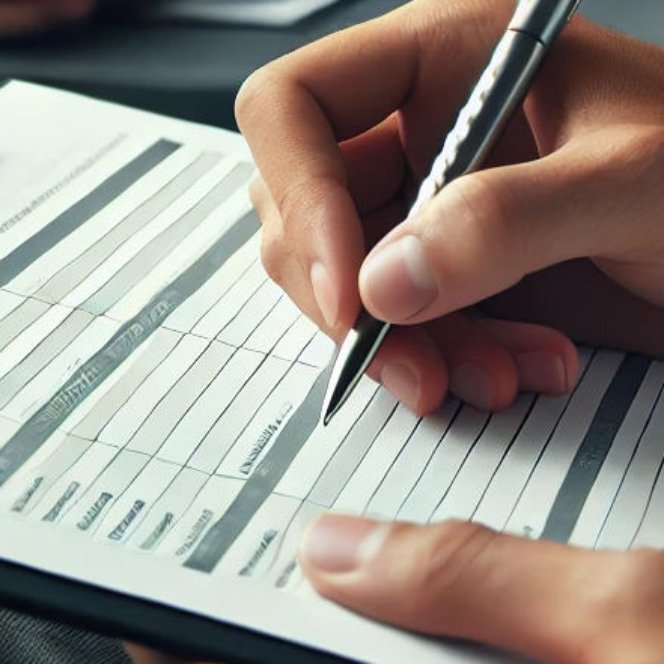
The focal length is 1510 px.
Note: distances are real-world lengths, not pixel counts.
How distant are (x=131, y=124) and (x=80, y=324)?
0.41 feet

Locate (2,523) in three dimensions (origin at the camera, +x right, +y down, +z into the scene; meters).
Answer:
(-0.06, 0.04, 0.30)

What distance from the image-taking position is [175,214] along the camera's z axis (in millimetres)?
436

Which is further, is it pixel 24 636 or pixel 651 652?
pixel 24 636

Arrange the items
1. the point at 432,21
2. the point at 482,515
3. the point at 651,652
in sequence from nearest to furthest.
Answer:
the point at 651,652 < the point at 482,515 < the point at 432,21

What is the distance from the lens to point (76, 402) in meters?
0.34

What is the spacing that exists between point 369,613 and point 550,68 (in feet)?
0.53

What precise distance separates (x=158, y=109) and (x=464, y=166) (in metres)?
0.32

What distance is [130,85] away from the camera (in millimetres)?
647

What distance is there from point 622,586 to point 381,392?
4.1 inches

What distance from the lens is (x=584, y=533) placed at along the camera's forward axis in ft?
1.05

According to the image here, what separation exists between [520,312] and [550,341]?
0.04 meters

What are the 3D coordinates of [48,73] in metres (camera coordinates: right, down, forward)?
(-0.13, -0.12, 0.67)

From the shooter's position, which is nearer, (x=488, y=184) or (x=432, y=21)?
(x=488, y=184)

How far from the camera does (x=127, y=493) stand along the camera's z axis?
32 centimetres

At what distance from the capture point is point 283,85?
39cm

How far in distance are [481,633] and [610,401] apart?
0.11 metres

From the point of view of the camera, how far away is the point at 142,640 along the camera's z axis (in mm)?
285

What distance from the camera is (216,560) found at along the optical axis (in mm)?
299

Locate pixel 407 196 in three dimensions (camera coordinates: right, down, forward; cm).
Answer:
(2, -4, 45)

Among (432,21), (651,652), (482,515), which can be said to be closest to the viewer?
(651,652)

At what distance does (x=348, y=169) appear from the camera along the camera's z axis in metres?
0.42
